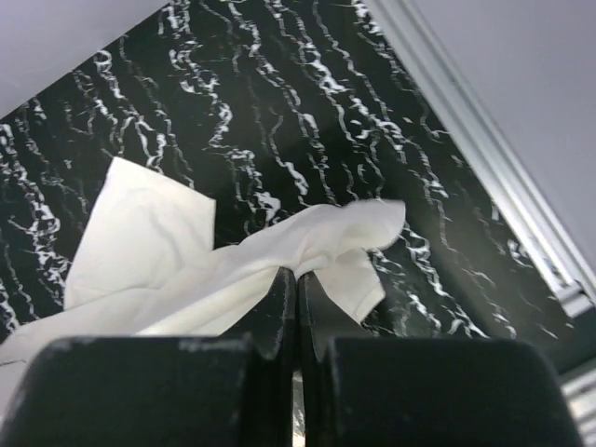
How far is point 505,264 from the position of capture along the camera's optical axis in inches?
18.33

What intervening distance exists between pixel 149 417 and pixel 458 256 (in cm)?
49.5

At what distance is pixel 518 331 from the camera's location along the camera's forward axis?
45.9 cm

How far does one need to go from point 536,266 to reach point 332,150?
0.304 m

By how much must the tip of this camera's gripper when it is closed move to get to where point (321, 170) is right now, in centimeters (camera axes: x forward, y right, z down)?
(35.8, 2.9, -9.8)

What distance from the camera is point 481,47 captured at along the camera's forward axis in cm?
46.0

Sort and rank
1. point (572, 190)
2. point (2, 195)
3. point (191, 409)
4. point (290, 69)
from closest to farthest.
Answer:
point (191, 409), point (572, 190), point (290, 69), point (2, 195)

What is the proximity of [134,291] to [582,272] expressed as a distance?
1.993 ft

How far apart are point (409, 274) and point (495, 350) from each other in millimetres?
469

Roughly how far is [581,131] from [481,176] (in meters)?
0.127

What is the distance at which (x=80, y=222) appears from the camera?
55.8 centimetres

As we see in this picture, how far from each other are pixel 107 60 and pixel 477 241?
0.612m

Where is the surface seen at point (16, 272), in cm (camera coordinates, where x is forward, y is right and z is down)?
(57.0, -45.1, 7.1)

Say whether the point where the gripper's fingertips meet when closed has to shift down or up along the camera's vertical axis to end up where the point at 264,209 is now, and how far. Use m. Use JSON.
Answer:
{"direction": "up", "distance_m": 0.044}

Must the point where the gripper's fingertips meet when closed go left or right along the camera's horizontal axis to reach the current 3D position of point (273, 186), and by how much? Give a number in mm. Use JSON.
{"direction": "left", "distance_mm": 38}

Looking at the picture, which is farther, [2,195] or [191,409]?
[2,195]

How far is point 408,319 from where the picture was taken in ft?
1.573

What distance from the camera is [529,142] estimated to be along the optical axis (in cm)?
46.3

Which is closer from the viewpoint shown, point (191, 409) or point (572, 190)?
point (191, 409)

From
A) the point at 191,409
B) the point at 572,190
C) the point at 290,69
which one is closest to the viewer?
the point at 191,409

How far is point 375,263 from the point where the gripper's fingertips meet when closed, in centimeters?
35.6

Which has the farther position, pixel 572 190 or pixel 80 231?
pixel 80 231

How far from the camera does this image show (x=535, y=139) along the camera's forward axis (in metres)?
0.459

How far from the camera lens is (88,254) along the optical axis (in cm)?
55.2

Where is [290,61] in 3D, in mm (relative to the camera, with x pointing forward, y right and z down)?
(524, -17, -239)

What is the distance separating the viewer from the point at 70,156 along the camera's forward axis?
1.862 feet

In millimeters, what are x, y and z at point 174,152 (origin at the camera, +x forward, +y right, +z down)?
(542, -190, -112)
